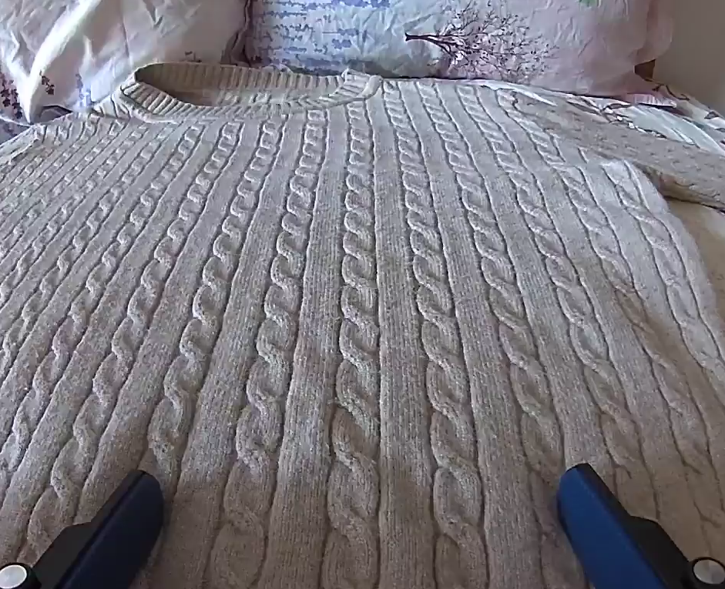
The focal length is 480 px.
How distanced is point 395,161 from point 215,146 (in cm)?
12.1

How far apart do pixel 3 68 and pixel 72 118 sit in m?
0.105

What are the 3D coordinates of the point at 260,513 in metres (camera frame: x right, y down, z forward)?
(-0.024, 0.052, 0.102)

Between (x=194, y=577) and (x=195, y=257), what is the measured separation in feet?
0.423

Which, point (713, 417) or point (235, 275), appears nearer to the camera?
point (713, 417)

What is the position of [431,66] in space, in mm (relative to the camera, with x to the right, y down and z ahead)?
(65, -218, 412)

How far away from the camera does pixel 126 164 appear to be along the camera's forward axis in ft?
0.917

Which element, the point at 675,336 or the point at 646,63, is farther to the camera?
the point at 646,63

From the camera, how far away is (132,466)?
0.359 ft

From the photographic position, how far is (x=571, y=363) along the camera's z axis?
0.139 meters

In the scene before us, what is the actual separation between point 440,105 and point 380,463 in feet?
0.982

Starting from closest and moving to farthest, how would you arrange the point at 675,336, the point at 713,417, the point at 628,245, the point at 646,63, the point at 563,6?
the point at 713,417 → the point at 675,336 → the point at 628,245 → the point at 563,6 → the point at 646,63

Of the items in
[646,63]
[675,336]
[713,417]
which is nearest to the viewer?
[713,417]

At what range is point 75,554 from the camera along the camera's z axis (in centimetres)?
6.5

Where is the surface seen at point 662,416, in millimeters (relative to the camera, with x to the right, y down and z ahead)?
(91, 35, 119)

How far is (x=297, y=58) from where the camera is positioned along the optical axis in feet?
1.301

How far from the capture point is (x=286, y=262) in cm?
18.3

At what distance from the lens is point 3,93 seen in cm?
34.0

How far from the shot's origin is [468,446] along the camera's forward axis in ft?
0.384

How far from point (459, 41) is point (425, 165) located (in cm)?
21.4

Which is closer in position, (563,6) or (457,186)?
(457,186)

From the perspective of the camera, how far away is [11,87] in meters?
0.341

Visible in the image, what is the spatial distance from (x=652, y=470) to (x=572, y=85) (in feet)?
1.394
